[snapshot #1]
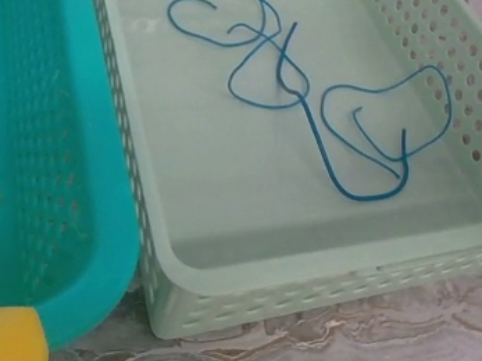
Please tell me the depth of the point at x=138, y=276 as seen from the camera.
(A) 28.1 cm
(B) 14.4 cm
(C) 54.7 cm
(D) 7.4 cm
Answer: A
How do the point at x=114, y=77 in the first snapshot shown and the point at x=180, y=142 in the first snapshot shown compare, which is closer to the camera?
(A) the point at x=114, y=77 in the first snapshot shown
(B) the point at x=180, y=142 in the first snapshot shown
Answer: A
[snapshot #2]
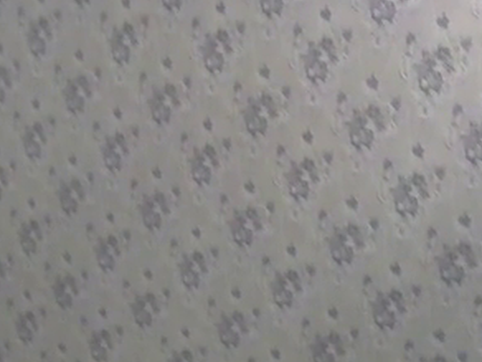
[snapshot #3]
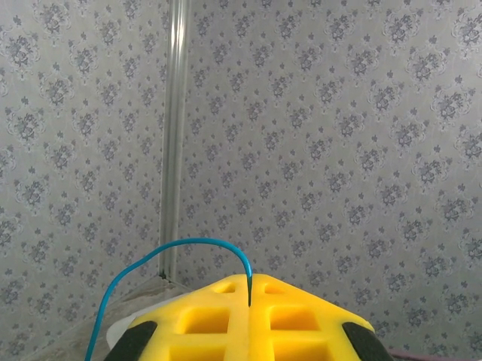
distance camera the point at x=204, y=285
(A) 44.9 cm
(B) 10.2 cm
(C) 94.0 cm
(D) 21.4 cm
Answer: C
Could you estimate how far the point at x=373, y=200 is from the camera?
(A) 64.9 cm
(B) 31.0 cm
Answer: A
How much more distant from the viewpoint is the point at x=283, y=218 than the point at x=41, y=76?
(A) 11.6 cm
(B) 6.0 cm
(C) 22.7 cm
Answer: C
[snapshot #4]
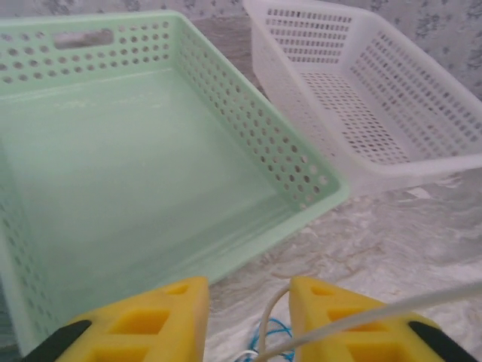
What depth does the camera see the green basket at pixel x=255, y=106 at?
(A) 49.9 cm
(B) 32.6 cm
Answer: B
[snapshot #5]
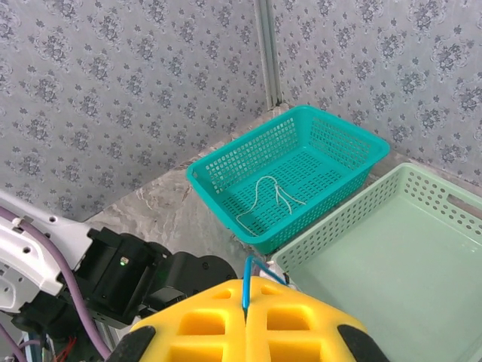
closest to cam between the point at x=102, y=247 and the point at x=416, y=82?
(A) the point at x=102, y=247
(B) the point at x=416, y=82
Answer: A
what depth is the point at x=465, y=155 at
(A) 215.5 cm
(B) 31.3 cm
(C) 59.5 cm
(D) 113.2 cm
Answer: C
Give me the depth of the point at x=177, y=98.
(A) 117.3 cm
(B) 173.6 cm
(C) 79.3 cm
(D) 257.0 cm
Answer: C
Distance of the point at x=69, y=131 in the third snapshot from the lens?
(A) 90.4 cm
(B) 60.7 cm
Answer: B
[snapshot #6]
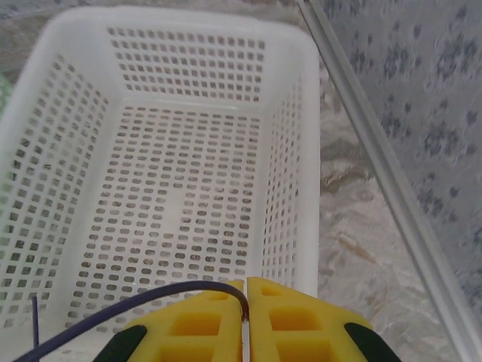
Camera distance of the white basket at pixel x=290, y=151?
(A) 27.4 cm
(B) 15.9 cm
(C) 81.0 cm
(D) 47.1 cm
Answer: A
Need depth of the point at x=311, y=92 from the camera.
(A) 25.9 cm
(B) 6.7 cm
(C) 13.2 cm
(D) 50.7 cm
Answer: A
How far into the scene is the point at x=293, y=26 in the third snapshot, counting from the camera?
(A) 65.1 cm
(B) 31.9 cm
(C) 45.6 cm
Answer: A
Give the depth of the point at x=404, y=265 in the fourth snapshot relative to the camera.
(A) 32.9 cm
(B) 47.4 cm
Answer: A
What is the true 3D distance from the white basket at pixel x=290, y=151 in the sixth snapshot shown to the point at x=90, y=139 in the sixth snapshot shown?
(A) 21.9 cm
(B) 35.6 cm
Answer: A
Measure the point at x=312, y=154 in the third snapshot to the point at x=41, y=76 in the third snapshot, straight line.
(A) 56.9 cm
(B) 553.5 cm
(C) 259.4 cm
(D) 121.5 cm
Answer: A
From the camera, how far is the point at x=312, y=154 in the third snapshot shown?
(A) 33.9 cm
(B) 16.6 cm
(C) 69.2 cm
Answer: C
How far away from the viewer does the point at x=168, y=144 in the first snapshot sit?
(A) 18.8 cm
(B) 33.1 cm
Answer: B
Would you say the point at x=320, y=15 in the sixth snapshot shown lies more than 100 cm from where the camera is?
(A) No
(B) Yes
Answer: A
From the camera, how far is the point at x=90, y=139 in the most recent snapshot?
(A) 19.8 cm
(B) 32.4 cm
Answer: B
